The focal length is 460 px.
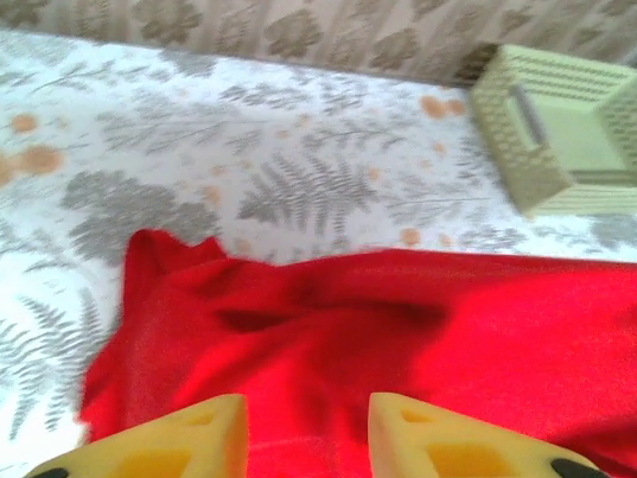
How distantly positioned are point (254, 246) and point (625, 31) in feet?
2.087

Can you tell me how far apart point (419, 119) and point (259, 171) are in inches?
9.54

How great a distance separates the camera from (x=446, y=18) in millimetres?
566

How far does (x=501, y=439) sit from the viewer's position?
0.234ft

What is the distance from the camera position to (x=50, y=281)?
13.06 inches

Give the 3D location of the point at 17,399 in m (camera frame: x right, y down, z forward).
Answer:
(-0.198, 0.105, 0.292)

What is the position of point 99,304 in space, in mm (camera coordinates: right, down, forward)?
(-165, 49, 339)

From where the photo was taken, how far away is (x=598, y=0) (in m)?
0.606

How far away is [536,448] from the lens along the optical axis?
2.68 inches

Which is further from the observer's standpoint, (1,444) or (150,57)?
(150,57)

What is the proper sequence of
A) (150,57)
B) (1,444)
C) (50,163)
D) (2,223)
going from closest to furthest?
(1,444) < (2,223) < (50,163) < (150,57)

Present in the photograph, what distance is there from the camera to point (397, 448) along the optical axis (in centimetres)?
7.0

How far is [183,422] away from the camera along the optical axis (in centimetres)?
7.6

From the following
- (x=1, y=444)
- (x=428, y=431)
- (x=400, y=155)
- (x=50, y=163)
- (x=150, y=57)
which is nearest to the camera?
(x=428, y=431)

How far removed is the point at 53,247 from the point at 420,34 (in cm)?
48.2

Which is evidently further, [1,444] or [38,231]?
[38,231]

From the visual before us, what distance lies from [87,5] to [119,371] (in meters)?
0.349

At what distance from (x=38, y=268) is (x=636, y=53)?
2.802 ft

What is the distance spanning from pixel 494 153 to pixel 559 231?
0.128 m

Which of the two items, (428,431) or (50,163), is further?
(50,163)

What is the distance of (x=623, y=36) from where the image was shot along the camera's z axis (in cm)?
68.4

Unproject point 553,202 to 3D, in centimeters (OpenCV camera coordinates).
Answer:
(27.2, -4.2, 54.5)

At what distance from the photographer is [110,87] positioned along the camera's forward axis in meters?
0.428
